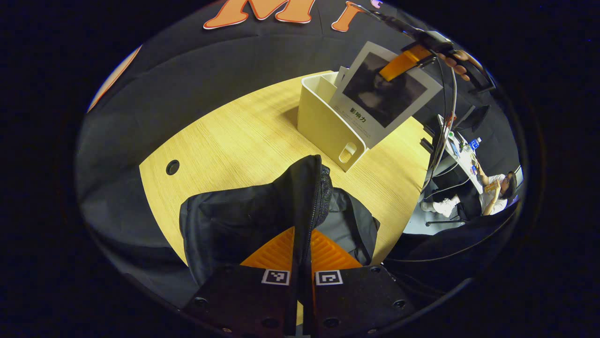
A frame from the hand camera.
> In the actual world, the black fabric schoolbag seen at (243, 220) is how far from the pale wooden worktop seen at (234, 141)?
11.0 inches.
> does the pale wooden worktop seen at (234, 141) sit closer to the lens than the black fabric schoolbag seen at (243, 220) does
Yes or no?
No.
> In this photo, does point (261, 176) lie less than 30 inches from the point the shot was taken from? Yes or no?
Yes.
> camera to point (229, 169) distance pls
14.8 inches.
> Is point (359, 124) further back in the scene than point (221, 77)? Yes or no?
No.
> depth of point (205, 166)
14.7 inches.
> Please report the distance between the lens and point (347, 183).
15.6 inches.
